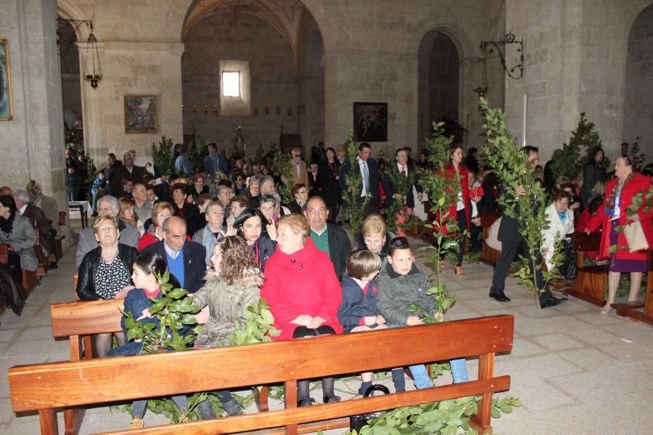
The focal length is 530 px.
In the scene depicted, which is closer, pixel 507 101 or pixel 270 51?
pixel 507 101

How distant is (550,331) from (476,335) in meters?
2.66

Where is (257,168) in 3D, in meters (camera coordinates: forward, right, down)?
(10.84, -1.42, -1.00)

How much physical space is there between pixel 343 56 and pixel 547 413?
1384cm

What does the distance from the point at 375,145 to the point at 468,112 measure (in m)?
3.82

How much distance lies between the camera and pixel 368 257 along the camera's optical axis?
385 cm

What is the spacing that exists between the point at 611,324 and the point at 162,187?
22.6ft

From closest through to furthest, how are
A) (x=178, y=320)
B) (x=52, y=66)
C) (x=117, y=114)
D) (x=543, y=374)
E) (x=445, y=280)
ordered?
1. (x=178, y=320)
2. (x=543, y=374)
3. (x=445, y=280)
4. (x=52, y=66)
5. (x=117, y=114)

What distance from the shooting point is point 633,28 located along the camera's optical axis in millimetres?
14719

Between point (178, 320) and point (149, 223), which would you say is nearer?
point (178, 320)

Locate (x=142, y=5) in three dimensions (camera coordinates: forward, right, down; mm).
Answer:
(14734, -5109, -5895)

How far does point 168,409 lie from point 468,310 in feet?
11.6

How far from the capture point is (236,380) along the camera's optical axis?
261cm

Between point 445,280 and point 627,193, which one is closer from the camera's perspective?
point 627,193

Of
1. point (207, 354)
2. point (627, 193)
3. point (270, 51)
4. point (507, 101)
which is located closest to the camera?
point (207, 354)

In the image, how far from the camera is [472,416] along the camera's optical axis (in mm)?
3311

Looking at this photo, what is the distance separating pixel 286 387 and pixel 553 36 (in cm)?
952

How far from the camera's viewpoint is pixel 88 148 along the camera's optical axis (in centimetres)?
1505

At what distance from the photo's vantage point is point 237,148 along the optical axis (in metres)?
24.9

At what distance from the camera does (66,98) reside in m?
23.7

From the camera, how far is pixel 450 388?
2947 millimetres

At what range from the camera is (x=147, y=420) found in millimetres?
3746

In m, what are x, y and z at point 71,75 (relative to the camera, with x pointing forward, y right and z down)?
(23.59, -11.34, -6.34)
